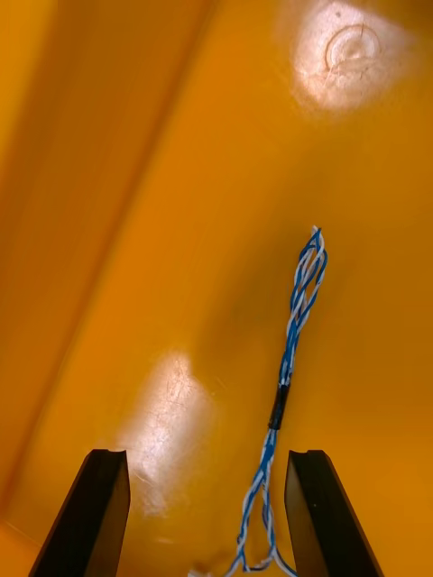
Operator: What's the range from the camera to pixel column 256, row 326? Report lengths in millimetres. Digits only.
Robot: 139
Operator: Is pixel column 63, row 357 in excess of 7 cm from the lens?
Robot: yes
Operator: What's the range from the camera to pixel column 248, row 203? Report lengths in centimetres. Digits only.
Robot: 13.5
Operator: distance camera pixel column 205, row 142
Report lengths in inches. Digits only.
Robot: 5.4
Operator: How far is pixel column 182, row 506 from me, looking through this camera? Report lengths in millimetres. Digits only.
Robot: 155
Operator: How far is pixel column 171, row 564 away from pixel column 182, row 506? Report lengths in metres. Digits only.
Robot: 0.031
